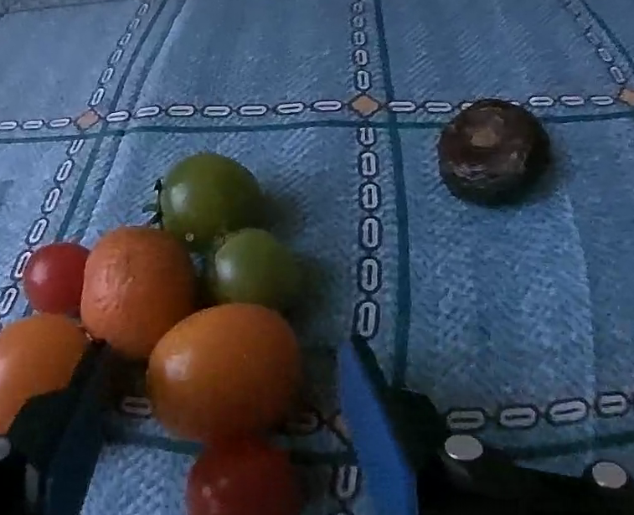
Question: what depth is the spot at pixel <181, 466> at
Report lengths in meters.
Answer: Estimated at 0.132 meters.

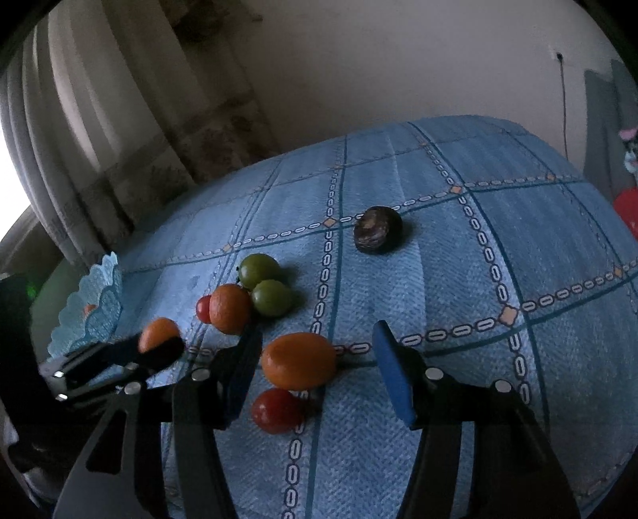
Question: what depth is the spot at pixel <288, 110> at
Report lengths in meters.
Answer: Estimated at 0.956 meters.

